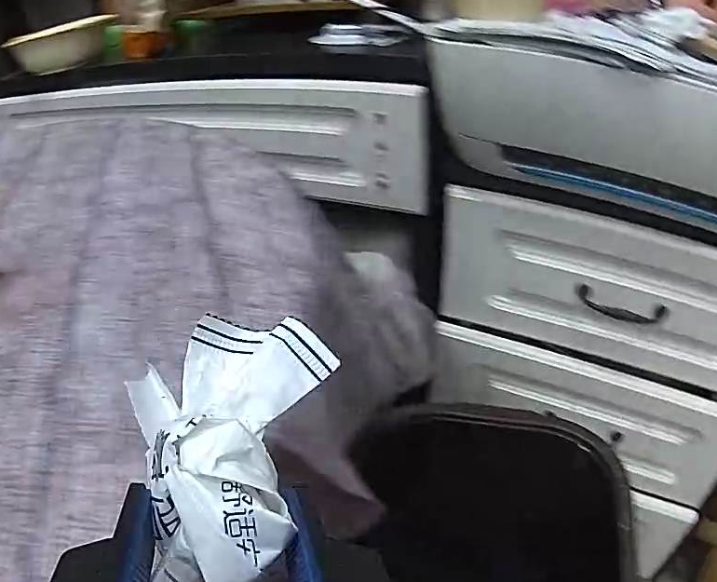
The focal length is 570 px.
Judging by depth only, is the white wrapper at column 221, row 486 nearer to the viewer than the black bin at column 500, row 505? Yes or no?
=> yes
Judging by depth only, is point column 184, row 432 nearer to the viewer than point column 3, row 556? Yes or no?
=> yes
Judging by depth only, is point column 408, row 214 nearer to the viewer than point column 235, row 269? Yes or no?
=> no
Judging by depth only, is point column 225, row 290 nearer to the viewer than point column 385, row 129? Yes or no?
=> yes
Could you estimate how far point column 632, row 324 is from the camera (centimetres)? Roughly is fine. Tell me briefly.
=> About 61 centimeters from the camera.
Could you work out the distance between the white wrapper at column 221, row 486 and the black bin at column 500, row 505 (centimetres)? Roughly is fine. Tell me briefly.
=> Around 42 centimeters, point to point.
What is the Euclidean distance between point column 632, row 324 and point column 235, row 269 (centimetres)? Roughly is fine. Tell me briefly.
=> Close to 51 centimeters.
